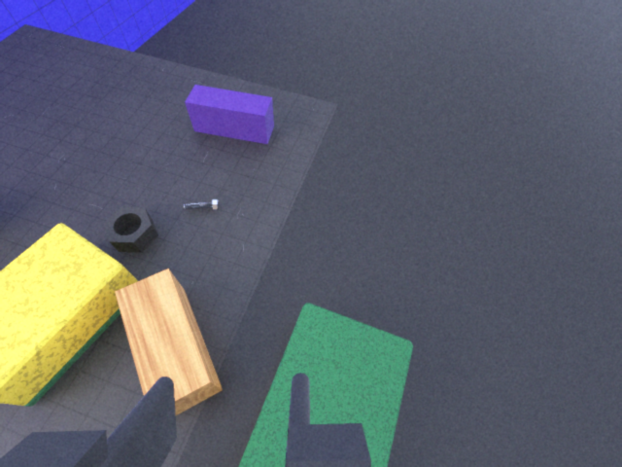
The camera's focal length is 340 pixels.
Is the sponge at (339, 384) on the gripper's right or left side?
Right, that's it.

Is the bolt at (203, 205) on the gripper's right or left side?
Left, that's it.

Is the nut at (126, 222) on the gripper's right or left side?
Left, that's it.

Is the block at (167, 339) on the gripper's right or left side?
Left, that's it.

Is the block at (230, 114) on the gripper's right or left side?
Left, that's it.

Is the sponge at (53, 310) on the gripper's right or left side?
Left, that's it.

